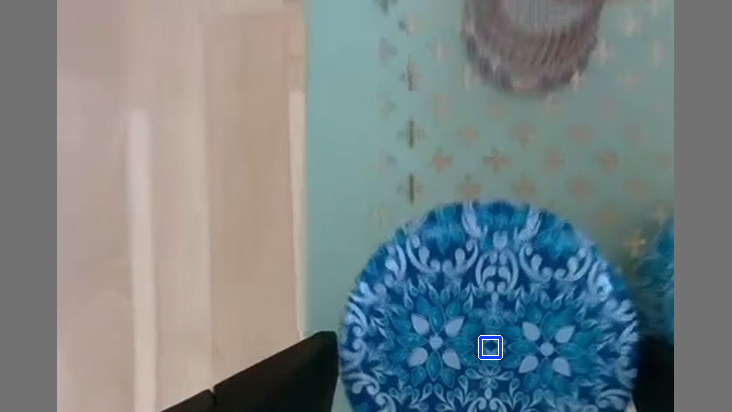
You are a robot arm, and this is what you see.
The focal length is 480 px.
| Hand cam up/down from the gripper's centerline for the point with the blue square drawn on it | Up. |
